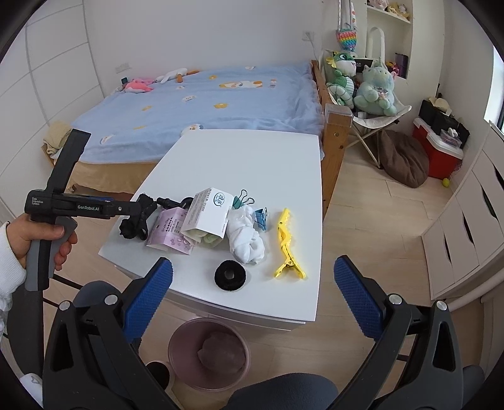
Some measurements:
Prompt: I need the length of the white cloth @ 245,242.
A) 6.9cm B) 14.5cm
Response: A)

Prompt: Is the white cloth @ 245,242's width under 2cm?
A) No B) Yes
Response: A)

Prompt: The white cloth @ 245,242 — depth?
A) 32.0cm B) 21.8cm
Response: B)

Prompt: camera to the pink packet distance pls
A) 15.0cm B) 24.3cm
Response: B)

